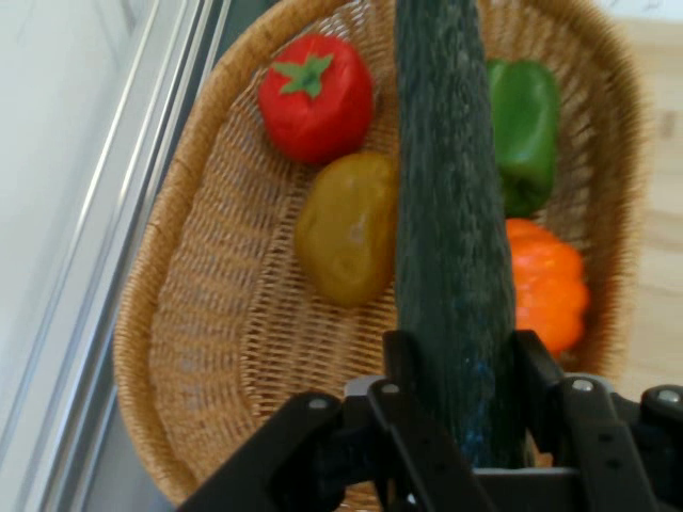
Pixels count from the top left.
Find the depth of the surface at x=124, y=382.
13.6 in
Which would the camera see as farther away: the long dark green cucumber at x=448, y=213 or the brownish-yellow potato at x=347, y=228?
the brownish-yellow potato
Taking depth into account, what's the distance between the long dark green cucumber at x=448, y=213 and the surface at x=124, y=382?
9.2 in
Find the depth of the red tomato at x=317, y=96.
15.7 in
Depth reading at the green pepper at x=523, y=118?
13.8 in
How big is the depth gap between the wicker basket at x=204, y=321 and the orange vegetable at x=546, y=282?
3.9 in
